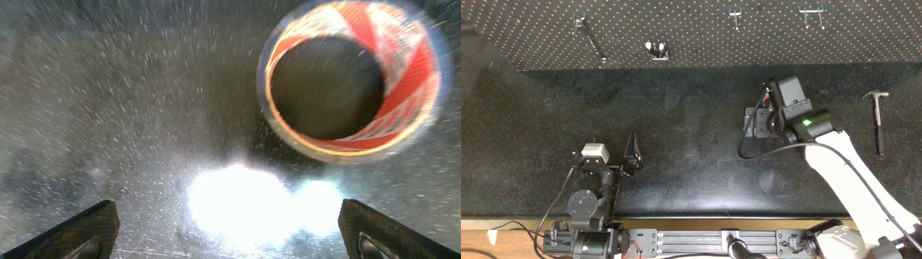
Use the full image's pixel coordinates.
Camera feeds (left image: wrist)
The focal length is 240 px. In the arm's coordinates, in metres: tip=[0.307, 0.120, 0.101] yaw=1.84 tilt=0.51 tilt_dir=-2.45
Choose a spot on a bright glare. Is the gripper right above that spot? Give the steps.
Bright glare: pixel (245, 201)
Where the gripper would land: (256, 167)
Gap right in the picture ≈ -0.008 m
Gap up in the picture ≈ -0.029 m
Picture right, in the arm's axes = (cos(yaw), sin(yaw)) = (cos(1.84), sin(1.84)) = (-0.266, 0.964)
Picture up, in the arm's axes = (-sin(yaw), cos(yaw)) = (-0.964, -0.266)
Move = gap right * picture right + gap up * picture up = -0.008 * (-0.266, 0.964) + (-0.029) * (-0.964, -0.266) = (0.030, 0.000) m
Target = tip + move = (0.307, 0.120) + (0.030, 0.000) = (0.337, 0.120) m
Length of the move = sqrt(0.030^2 + 0.000^2) = 0.030 m
Lined up (within 0.02 m)? 0.030 >= 0.02, so no
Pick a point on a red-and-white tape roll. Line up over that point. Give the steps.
Red-and-white tape roll: pixel (351, 80)
Where the gripper would land: (256, 167)
Gap right in the picture ≈ 0.068 m
Gap up in the picture ≈ 0.068 m
Picture right, in the arm's axes = (cos(yaw), sin(yaw)) = (cos(1.84), sin(1.84)) = (-0.266, 0.964)
Picture up, in the arm's axes = (-sin(yaw), cos(yaw)) = (-0.964, -0.266)
Move = gap right * picture right + gap up * picture up = 0.068 * (-0.266, 0.964) + 0.068 * (-0.964, -0.266) = (-0.084, 0.047) m
Target = tip + move = (0.307, 0.120) + (-0.084, 0.047) = (0.223, 0.167) m
Length of the move = sqrt((-0.084)^2 + 0.047^2) = 0.096 m
Already lined up (within 0.02 m)? 0.096 >= 0.02, so no
